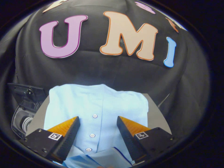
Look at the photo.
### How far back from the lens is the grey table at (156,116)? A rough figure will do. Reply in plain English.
It's 0.18m away.

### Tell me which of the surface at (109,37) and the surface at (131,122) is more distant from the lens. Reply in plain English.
The surface at (109,37), it's more distant.

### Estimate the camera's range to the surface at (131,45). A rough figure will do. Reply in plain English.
0.32m from the camera.

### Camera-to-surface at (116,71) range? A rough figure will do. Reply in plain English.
Roughly 0.41m from the viewpoint.

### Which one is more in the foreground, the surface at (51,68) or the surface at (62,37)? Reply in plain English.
It looks like the surface at (62,37) is nearer.

